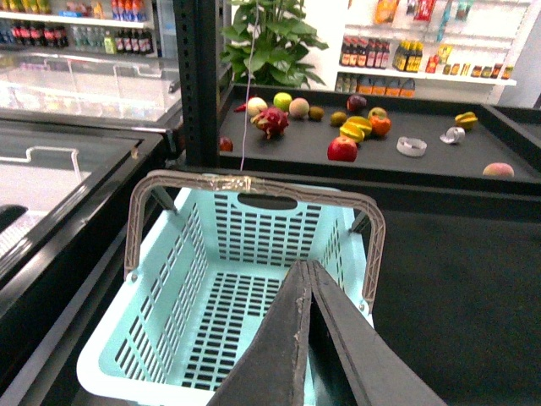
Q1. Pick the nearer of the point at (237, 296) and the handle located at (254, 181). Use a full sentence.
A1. Out of the point at (237, 296) and the handle located at (254, 181), closest to the camera is the handle located at (254, 181).

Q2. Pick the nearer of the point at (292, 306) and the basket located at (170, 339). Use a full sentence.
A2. Out of the point at (292, 306) and the basket located at (170, 339), closest to the camera is the point at (292, 306).

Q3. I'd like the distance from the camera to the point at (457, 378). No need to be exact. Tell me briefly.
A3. The depth of the point at (457, 378) is 54cm.

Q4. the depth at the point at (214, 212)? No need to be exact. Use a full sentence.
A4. The distance between the lens and the point at (214, 212) is 64cm.

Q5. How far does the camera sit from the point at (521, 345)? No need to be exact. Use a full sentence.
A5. The distance between the lens and the point at (521, 345) is 59cm.

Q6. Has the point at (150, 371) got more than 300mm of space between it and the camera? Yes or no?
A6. Yes.

